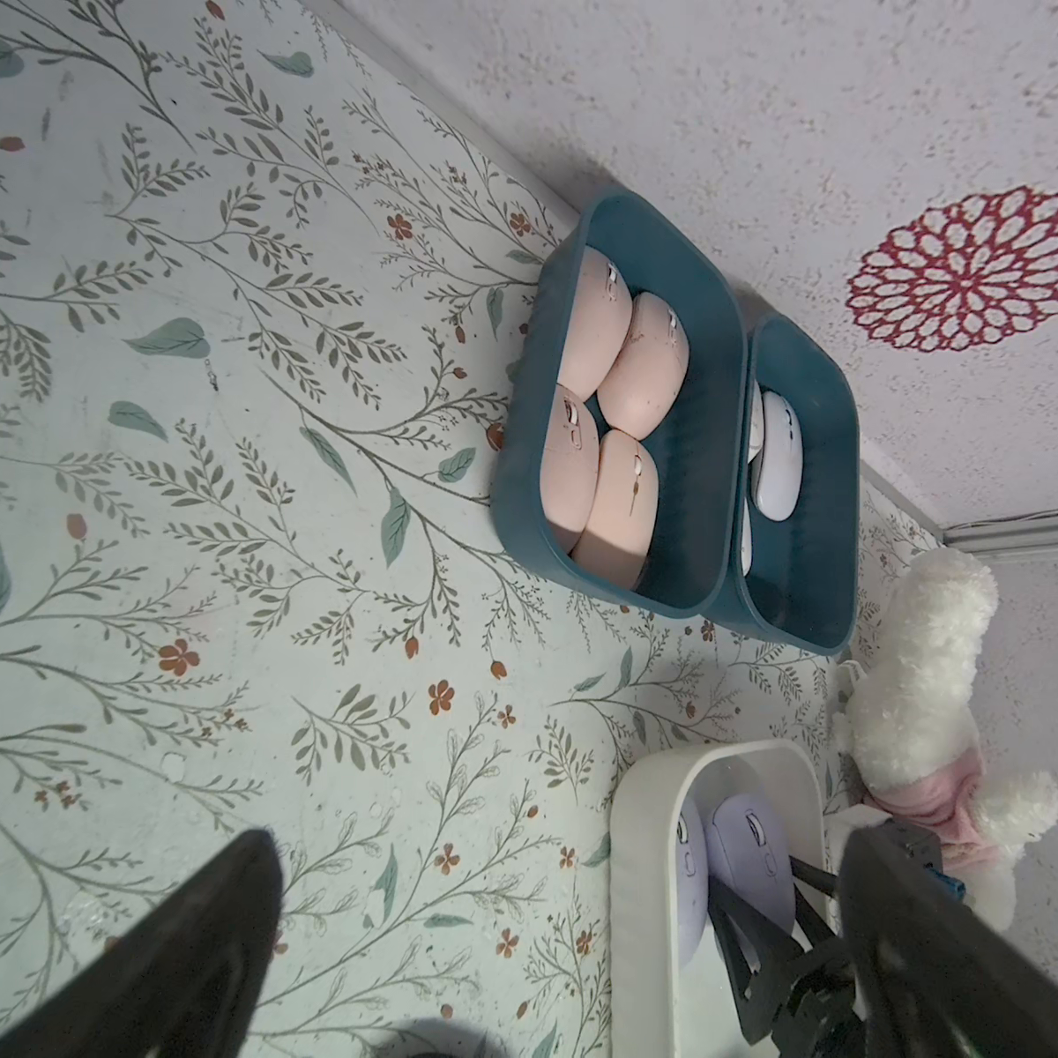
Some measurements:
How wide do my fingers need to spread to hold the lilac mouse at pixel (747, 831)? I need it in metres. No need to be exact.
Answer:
0.05
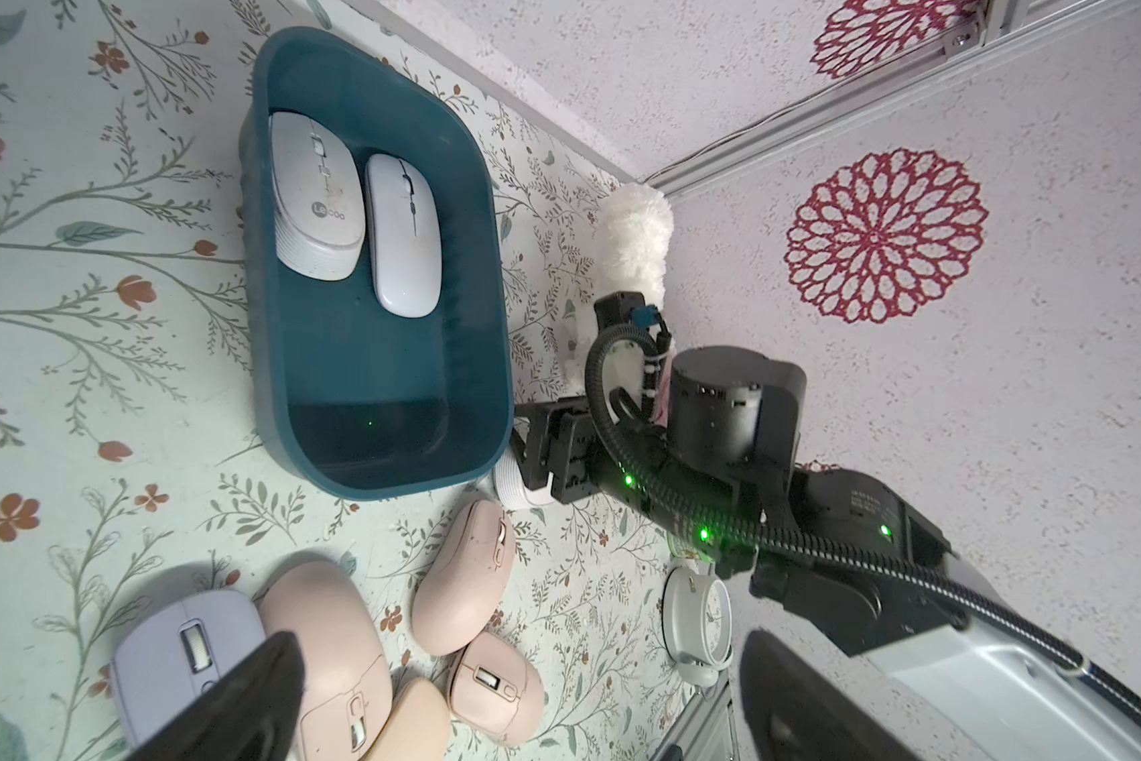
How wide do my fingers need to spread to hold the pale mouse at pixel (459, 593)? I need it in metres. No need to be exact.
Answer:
0.05
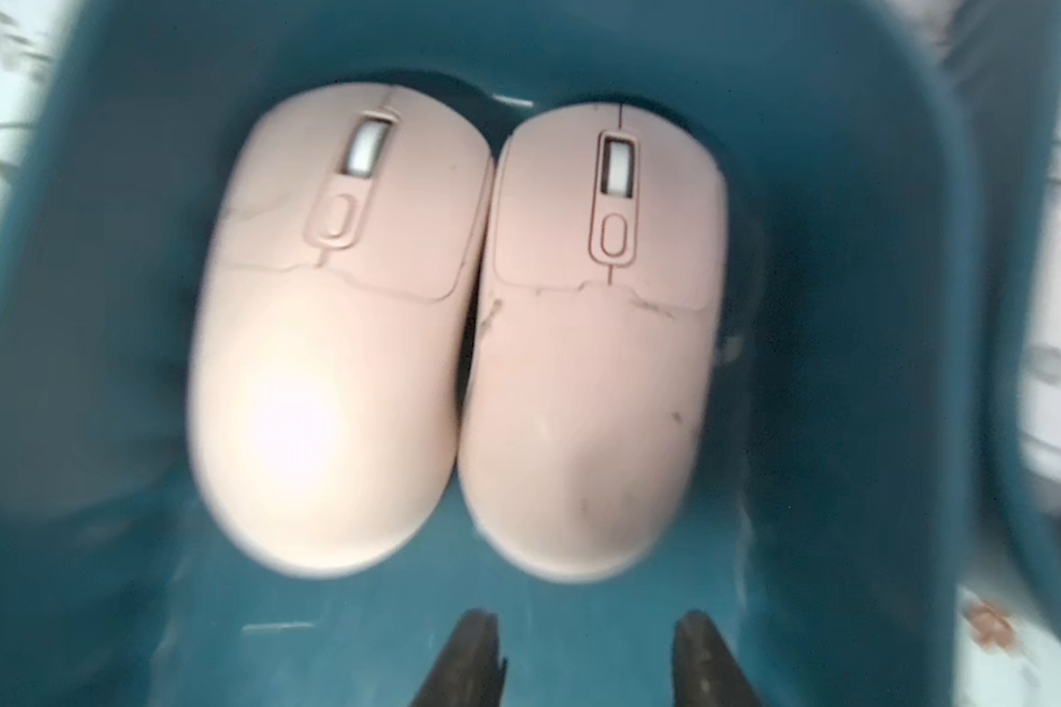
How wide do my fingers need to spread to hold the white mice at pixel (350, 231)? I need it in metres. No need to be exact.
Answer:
0.06
